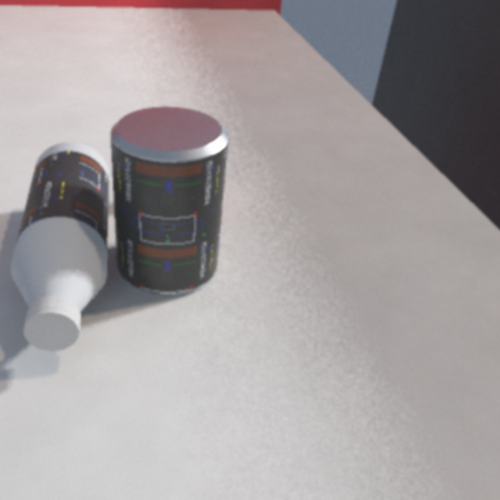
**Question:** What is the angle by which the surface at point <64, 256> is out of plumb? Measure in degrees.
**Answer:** 61

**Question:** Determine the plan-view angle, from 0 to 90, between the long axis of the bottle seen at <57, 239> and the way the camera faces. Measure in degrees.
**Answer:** 15

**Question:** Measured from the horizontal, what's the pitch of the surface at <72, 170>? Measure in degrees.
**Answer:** 11

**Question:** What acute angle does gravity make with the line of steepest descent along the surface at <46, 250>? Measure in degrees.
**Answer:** 63

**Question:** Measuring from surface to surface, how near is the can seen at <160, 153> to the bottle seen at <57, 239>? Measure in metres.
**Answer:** 0.005

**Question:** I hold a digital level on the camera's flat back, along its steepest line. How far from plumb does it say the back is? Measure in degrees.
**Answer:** 36

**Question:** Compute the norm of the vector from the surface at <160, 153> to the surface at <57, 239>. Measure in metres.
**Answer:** 0.081

